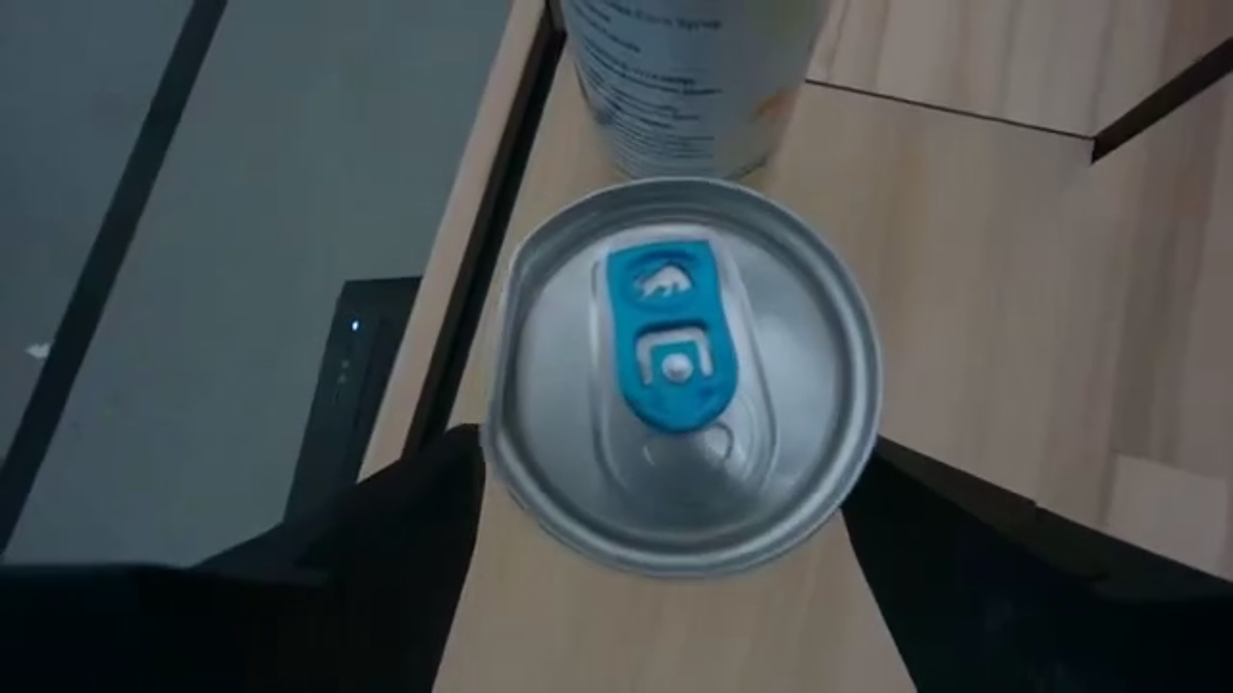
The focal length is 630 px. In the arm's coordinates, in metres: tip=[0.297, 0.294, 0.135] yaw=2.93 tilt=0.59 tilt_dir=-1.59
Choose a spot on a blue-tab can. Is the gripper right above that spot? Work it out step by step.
Blue-tab can: at (679, 370)
Spot straight below the gripper: (678, 460)
Gap right in the image ≈ 0.002 m
Gap up in the image ≈ 0.010 m
Image right, in the arm's axes = (cos(yaw), sin(yaw)) = (cos(2.93), sin(2.93)) = (-0.978, 0.210)
Image up, in the arm's axes = (-sin(yaw), cos(yaw)) = (-0.210, -0.978)
Move = gap right · image right + gap up · image up = 0.002 · (-0.978, 0.210) + 0.010 · (-0.210, -0.978) = (-0.004, -0.009) m
Target = tip + move = (0.297, 0.294) + (-0.004, -0.009) = (0.293, 0.285) m
Distance to move = √((-0.004)² + (-0.009)²) = 0.010 m
Lined up (within 0.02 m)? 0.010 < 0.02, so yes
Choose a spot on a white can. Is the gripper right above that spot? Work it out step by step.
White can: at (686, 77)
Spot straight below the gripper: (678, 460)
Gap right in the image ≈ 0.003 m
Gap up in the image ≈ 0.070 m
Image right, in the arm's axes = (cos(yaw), sin(yaw)) = (cos(2.93), sin(2.93)) = (-0.978, 0.210)
Image up, in the arm's axes = (-sin(yaw), cos(yaw)) = (-0.210, -0.978)
Move = gap right · image right + gap up · image up = 0.003 · (-0.978, 0.210) + 0.070 · (-0.210, -0.978) = (-0.018, -0.068) m
Target = tip + move = (0.297, 0.294) + (-0.018, -0.068) = (0.279, 0.226) m
Distance to move = √((-0.018)² + (-0.068)²) = 0.070 m
Lined up (within 0.02 m)? 0.070 ≥ 0.02, so no
